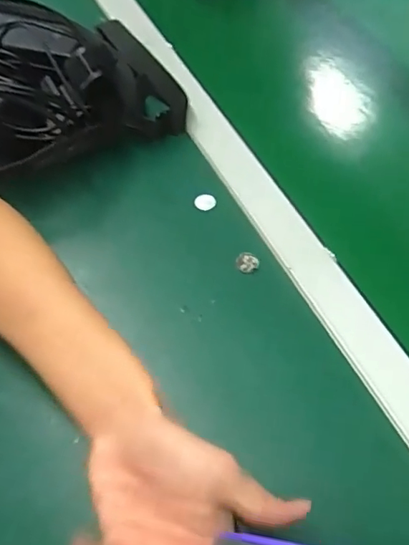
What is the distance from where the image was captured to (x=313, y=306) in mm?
415

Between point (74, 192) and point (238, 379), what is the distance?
21.9cm

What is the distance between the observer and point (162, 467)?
28.1 cm

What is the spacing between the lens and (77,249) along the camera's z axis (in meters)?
0.445

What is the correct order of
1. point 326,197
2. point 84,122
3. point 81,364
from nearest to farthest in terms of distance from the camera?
1. point 81,364
2. point 84,122
3. point 326,197

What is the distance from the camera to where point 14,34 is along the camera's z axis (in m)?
0.502

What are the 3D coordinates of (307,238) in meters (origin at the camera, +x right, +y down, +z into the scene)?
(0.091, -0.030, 0.447)

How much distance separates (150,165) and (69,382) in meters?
0.244

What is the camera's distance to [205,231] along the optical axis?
0.461 metres

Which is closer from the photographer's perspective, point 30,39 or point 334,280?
point 334,280

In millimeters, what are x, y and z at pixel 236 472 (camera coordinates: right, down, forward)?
(18, 108, 280)

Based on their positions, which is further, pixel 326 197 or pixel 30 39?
pixel 326 197

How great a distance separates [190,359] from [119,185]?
0.580 ft

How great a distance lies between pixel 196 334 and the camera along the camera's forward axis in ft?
1.361

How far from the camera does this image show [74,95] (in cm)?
49.1

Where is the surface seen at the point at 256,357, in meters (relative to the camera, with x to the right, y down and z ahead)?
(0.042, 0.066, 0.406)

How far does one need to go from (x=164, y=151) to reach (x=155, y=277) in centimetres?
14.3

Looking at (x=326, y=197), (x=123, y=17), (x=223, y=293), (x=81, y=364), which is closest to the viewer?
(x=81, y=364)

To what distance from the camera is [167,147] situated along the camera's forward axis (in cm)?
51.0

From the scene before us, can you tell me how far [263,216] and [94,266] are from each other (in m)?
0.154

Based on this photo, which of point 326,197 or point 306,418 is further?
point 326,197

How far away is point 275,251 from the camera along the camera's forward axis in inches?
17.53

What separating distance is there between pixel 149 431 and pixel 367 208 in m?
0.491
